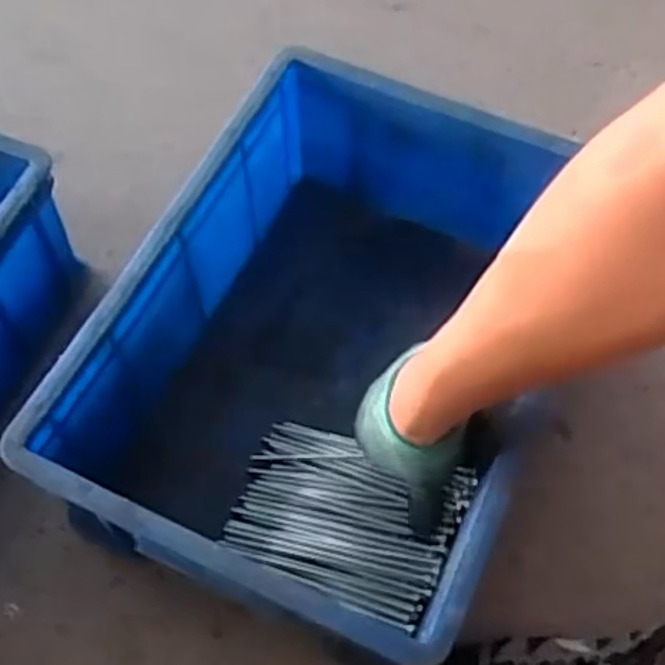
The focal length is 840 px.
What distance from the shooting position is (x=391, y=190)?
0.770 metres

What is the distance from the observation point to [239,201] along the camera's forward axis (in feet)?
2.244

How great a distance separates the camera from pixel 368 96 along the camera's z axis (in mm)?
696

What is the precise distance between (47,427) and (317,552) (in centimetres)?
21.7

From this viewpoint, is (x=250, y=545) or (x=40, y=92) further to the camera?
(x=40, y=92)

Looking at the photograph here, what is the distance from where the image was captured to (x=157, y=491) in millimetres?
608

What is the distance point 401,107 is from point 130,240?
27.8 centimetres

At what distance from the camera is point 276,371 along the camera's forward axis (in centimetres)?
69.2

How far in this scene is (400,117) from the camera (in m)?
0.704

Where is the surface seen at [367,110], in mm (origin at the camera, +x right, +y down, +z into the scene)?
(29, -184, 709)

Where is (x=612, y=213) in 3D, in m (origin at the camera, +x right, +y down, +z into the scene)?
(0.113, -0.048, 0.343)

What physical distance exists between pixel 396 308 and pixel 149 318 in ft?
0.825

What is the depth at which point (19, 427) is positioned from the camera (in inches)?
20.58

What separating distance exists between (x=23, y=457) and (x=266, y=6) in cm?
58.2

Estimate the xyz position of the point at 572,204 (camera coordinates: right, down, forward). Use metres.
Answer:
(0.103, -0.054, 0.362)

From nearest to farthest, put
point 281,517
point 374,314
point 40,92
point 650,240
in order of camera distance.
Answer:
point 650,240, point 281,517, point 374,314, point 40,92

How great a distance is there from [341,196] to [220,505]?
0.316 m

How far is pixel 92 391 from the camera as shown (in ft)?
1.854

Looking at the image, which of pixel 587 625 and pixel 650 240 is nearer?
pixel 650 240

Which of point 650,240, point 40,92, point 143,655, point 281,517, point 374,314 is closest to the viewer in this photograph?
point 650,240

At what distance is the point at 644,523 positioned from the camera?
66.3cm

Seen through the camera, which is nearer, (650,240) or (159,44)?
(650,240)

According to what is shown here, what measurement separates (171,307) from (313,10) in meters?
0.440
